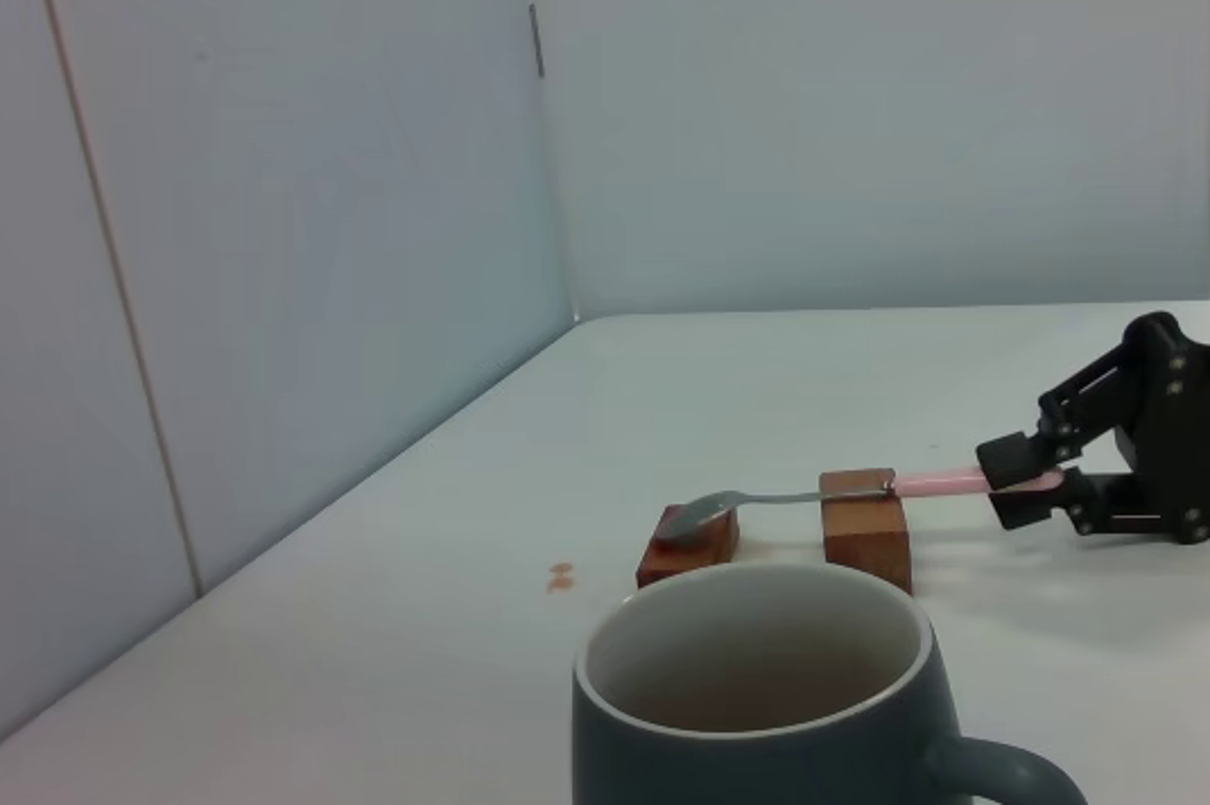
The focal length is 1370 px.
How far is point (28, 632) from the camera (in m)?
0.51
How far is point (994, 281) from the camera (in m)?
0.86
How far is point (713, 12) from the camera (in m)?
0.85
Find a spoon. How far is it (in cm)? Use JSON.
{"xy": [835, 491], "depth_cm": 52.9}
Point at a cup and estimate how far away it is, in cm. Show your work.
Pixel: (801, 797)
Edge pixels: (573, 767), (1057, 767)
Size in the image = 1057 - 573 = 484 px
True size ≈ 10.1 cm
Depth = focal length × true size / size in the image = 1370 × 10.1 / 484 = 28.6 cm
